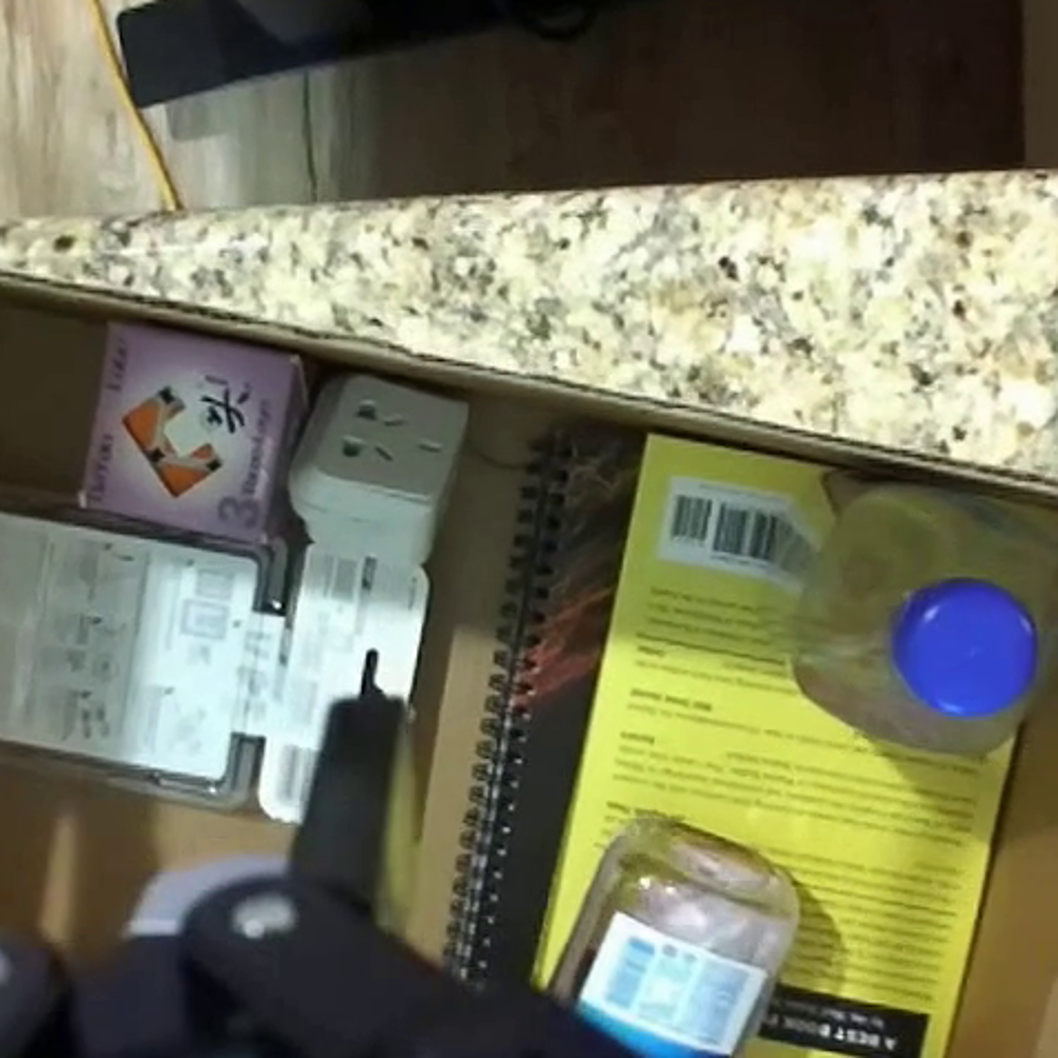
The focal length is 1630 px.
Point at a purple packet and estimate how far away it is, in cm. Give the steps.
Pixel: (198, 429)
Endpoints: (91, 418), (287, 457)
Size in the image = sqrt((287 - 91)**2 + (457 - 418)**2) = 200 px
Real size ~ 6.3 cm
Depth = focal length * real size / size in the image = 1630 * 6.3 / 200 = 51.3 cm
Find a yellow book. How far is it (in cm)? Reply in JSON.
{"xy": [682, 695], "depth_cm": 54.1}
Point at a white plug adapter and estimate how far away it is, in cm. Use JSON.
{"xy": [382, 475], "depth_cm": 52.4}
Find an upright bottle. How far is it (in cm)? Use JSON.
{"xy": [932, 615], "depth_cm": 35.2}
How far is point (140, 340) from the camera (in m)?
0.513
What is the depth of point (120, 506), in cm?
52.0
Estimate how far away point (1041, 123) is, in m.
1.306
